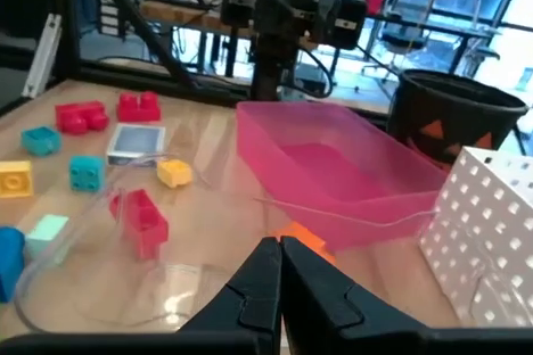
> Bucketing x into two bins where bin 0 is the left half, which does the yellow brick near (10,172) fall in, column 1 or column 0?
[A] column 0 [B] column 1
[A] column 0
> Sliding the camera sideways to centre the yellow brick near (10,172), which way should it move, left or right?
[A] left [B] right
[A] left
